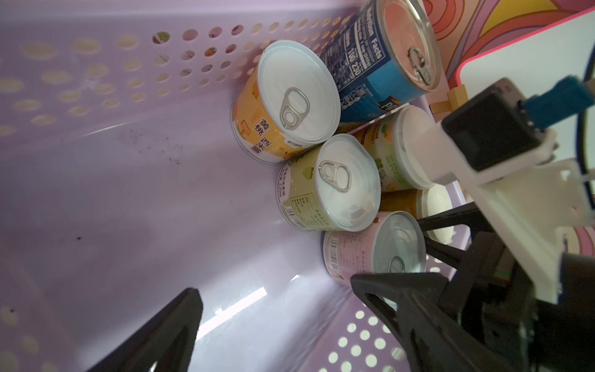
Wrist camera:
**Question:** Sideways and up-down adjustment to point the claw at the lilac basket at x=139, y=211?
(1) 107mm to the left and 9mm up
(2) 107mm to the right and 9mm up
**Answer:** (1)

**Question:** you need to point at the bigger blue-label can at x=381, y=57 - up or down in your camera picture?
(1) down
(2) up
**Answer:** (2)

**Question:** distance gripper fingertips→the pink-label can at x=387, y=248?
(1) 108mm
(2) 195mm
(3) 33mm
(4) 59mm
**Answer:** (1)

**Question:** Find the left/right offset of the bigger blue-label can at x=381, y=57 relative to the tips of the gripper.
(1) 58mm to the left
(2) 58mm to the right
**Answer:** (2)

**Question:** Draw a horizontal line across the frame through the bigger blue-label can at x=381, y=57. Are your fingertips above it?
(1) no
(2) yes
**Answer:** (1)

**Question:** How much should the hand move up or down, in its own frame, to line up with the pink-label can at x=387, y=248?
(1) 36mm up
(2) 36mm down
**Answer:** (2)

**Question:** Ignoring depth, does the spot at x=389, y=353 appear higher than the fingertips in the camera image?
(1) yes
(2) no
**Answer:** (2)

